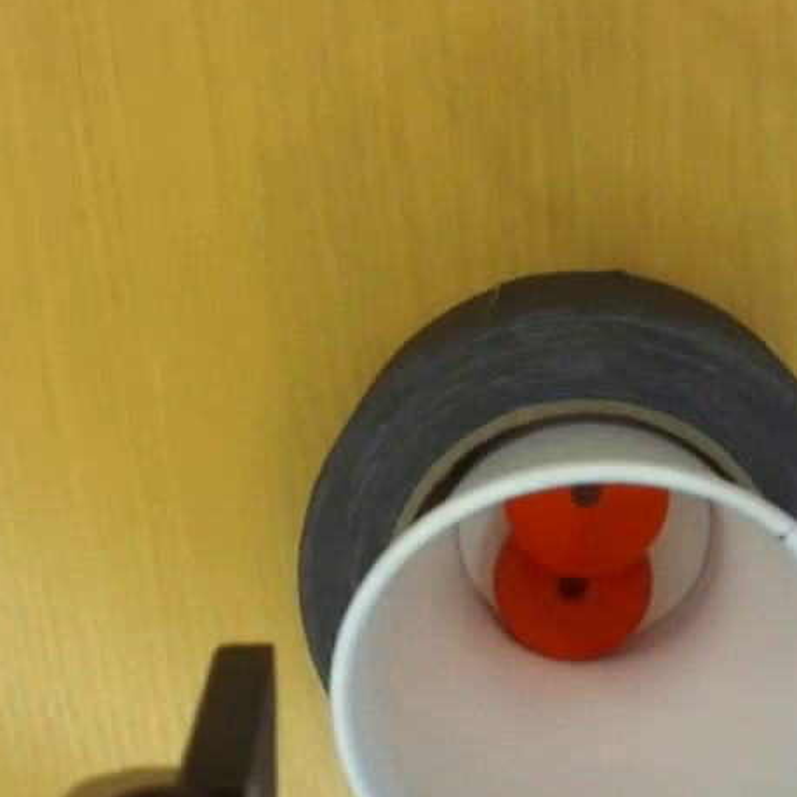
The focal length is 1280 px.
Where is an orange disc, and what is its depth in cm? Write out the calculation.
Pixel: (573, 615)
Edges: (495, 595), (645, 613)
Apparent size = sqrt((645 - 495)**2 + (613 - 595)**2) = 151 px
True size ~ 3.7 cm
Distance = focal length * true size / apparent size = 1280 * 3.7 / 151 = 31.4 cm
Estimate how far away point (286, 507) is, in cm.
32.2
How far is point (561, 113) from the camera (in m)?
0.284
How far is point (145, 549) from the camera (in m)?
0.331
